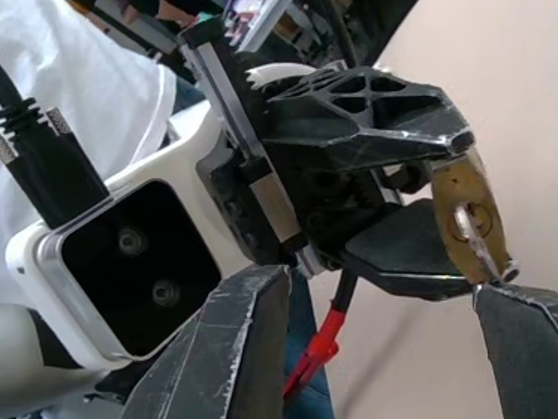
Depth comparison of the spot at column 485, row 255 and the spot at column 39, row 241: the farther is the spot at column 39, row 241.
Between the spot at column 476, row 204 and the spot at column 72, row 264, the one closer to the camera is the spot at column 476, row 204.
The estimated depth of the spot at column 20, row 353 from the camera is 33 cm.
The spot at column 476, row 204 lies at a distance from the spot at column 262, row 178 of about 6 cm.
